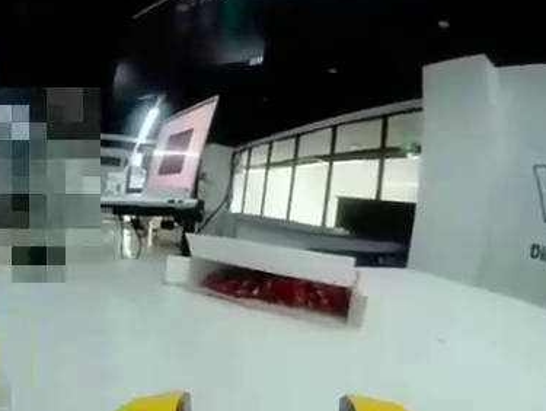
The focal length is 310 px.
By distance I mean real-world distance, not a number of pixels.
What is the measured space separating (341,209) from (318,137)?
1.511m

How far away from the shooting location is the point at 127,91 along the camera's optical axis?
2.630 ft

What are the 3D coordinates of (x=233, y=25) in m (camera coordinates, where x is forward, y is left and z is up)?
(0.601, 0.084, 0.408)

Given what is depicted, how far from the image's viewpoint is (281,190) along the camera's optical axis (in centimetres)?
518.1

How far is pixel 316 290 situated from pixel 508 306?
0.483 meters

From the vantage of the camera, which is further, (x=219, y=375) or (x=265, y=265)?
(x=265, y=265)

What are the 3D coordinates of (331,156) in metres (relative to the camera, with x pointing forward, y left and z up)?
(4.472, -0.858, 0.734)

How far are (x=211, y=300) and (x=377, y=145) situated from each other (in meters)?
3.800

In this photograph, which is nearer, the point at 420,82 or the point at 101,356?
the point at 101,356

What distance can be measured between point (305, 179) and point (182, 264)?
4495 millimetres

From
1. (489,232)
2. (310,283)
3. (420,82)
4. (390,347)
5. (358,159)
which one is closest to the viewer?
(390,347)

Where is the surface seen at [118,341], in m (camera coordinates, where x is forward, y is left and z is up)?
(0.236, 0.143, -0.121)

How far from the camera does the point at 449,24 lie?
1.969m

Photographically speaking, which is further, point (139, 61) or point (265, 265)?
point (139, 61)

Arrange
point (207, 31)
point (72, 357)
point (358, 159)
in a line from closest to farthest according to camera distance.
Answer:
point (72, 357), point (207, 31), point (358, 159)

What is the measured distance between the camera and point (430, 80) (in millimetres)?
2530

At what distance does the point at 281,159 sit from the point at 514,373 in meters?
5.153

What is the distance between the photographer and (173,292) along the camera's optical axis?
16.53 inches

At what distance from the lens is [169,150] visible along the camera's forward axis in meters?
0.776

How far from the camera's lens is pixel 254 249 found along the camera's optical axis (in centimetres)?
42.1

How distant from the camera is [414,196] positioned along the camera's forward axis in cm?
323.5

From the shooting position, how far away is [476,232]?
2.049m

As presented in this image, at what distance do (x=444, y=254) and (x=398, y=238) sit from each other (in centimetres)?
63.7
